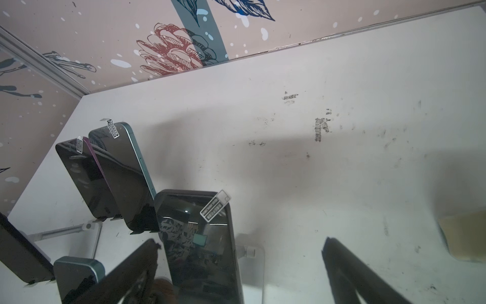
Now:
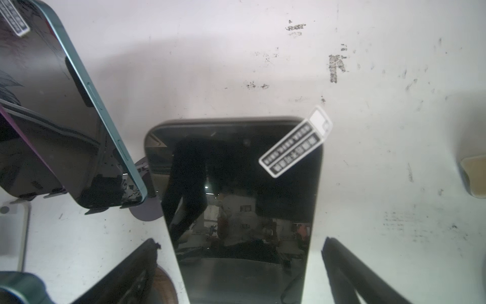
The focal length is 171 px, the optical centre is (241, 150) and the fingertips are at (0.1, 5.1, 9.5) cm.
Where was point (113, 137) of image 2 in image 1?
[149, 186]
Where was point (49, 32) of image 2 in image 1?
[126, 136]
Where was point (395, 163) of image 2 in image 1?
[372, 215]
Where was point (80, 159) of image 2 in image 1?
[136, 192]
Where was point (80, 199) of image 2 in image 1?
[131, 223]
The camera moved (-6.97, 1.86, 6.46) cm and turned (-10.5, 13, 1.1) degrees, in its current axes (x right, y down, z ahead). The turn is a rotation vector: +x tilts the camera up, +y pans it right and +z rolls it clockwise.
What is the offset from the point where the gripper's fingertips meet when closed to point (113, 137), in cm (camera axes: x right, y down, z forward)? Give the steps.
Same point in image 1: (149, 186)
Lens distortion: small, but non-square pixels can throw off triangulation
Depth by eye ≈ 13.1 cm
Right of the camera = (x − centre x) × depth / focal length = (113 − 241) × 13.1 / 171 = -9.8 cm
Down from the camera = (y − centre y) × depth / focal length = (137 − 150) × 13.1 / 171 = -1.0 cm
Offset = (right, down, depth) − fingertips = (-9.8, -1.0, 13.1) − (0.1, 5.1, 9.5) = (-9.9, -6.1, 3.6) cm
Is that point where the fingertips would close? no
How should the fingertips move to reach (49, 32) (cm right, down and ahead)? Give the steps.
Same point in image 1: (126, 136)
Lens distortion: small
With the camera's turn undone = (126, 136) rotated by (10.5, -13, -1.1) degrees = (51, 100)
Disparity in y = 100 − 32 = 68 px
Pixels from centre = 100 − 150 = -50 px
Depth = (focal length × move down − pixels from centre × move ahead) / disparity = (171 × 1.86 − (-50) × 6.46) / 68 = (318.06 − (-323)) / 68 = 641.06 / 68 = 9.4 cm
Right of the camera ≈ -10.7 cm
Down from the camera ≈ -6.1 cm
Offset = (right, down, depth) − fingertips = (-10.7, -6.1, 9.4) − (0.1, 5.1, 9.5) = (-10.8, -11.2, -0.1) cm
Is that point where the fingertips would close? no
